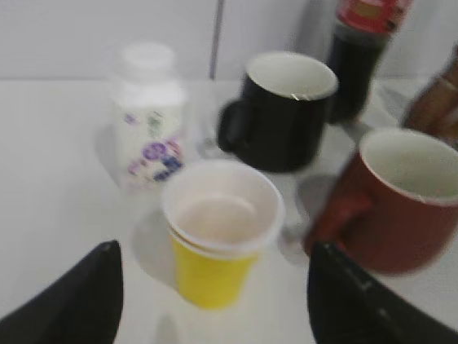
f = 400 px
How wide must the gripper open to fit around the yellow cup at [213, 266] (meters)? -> 0.065 meters
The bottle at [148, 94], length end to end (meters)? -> 0.113 meters
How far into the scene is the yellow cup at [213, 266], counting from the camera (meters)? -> 0.229 meters
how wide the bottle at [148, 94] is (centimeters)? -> 5.1 centimeters
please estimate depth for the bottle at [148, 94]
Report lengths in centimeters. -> 29.0 centimeters
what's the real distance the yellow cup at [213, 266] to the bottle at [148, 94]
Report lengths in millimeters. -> 132 millimeters
